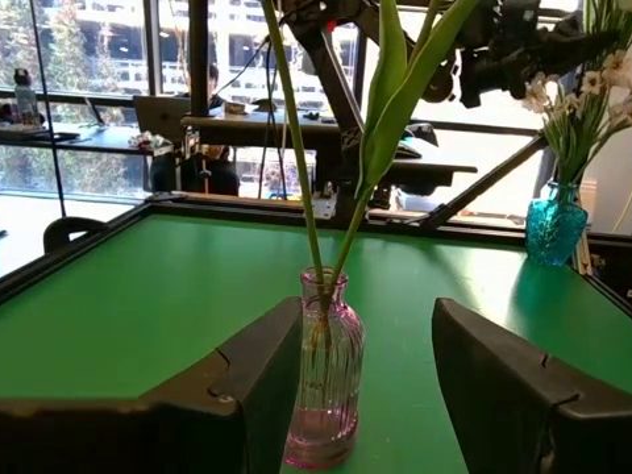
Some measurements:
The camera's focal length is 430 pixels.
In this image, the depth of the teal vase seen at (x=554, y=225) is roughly 657 mm.
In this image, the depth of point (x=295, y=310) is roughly 97 mm.
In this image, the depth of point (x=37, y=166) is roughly 3142 mm.
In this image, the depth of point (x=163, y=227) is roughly 720 mm.
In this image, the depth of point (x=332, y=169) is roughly 977 mm.
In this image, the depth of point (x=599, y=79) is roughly 554 mm.
